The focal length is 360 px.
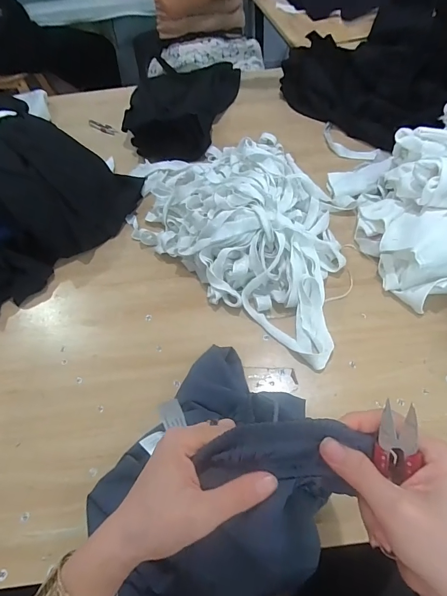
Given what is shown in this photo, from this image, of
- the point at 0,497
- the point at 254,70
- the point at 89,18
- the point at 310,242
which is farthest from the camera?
the point at 89,18

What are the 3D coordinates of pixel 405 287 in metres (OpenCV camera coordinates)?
(0.292, -0.016, 0.577)

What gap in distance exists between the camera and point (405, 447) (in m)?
0.232

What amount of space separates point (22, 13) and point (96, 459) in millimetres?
1722

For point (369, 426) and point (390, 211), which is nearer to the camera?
point (369, 426)

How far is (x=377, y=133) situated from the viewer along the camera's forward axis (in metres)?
0.806

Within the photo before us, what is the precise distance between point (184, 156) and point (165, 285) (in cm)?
36.2

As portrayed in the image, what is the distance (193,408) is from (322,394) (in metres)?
0.188

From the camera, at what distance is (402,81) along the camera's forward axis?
77.5cm

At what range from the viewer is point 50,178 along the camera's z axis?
0.660 m

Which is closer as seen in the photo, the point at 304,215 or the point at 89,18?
the point at 304,215

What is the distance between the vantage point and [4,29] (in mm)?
1363

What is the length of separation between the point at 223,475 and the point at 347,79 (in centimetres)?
92.7

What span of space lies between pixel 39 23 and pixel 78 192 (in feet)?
4.124

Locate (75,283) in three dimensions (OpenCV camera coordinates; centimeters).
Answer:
(-27.8, -2.7, 67.8)

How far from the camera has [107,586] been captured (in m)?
0.237

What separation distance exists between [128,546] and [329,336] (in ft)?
1.354

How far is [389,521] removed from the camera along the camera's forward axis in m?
0.209

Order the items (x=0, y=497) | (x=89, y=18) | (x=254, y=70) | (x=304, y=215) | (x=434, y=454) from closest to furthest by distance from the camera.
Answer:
1. (x=434, y=454)
2. (x=0, y=497)
3. (x=304, y=215)
4. (x=254, y=70)
5. (x=89, y=18)

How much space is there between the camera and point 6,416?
0.531 m

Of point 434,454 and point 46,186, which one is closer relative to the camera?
point 434,454

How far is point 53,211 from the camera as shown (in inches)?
26.32

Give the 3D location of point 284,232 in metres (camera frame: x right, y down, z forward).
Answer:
(0.100, -0.107, 0.593)
